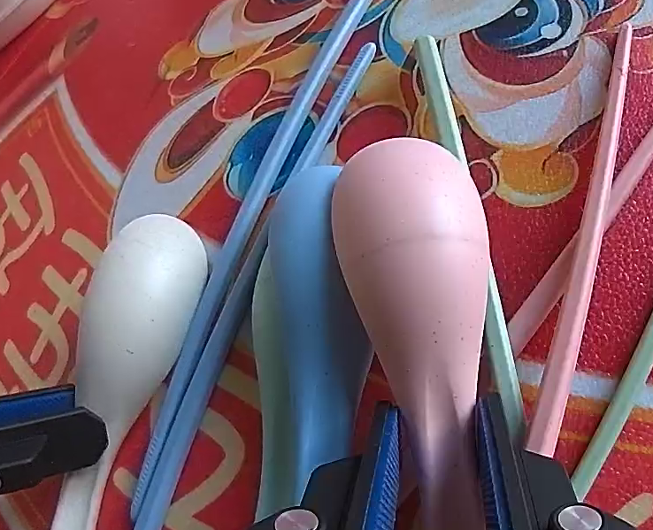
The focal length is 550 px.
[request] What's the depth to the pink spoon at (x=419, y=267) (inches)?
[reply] Roughly 4 inches from the viewpoint.
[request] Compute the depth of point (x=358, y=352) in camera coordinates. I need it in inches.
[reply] I'd estimate 5 inches.
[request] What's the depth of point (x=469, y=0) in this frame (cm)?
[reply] It's 19 centimetres away.
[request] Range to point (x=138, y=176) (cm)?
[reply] 22 centimetres from the camera.
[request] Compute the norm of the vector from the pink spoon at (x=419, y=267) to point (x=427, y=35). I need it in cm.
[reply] About 11 centimetres, straight-line.
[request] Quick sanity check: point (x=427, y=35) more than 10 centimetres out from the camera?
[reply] yes
